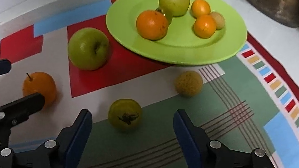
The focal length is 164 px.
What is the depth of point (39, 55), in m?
0.225
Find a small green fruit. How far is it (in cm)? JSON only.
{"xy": [125, 114], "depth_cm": 12.7}
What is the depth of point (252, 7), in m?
0.286
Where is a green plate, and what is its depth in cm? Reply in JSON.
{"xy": [125, 23], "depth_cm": 23.2}
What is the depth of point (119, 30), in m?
0.215
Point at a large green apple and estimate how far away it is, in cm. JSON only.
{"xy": [88, 48], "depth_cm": 16.6}
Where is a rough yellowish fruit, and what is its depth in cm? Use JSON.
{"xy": [188, 83], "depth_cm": 14.8}
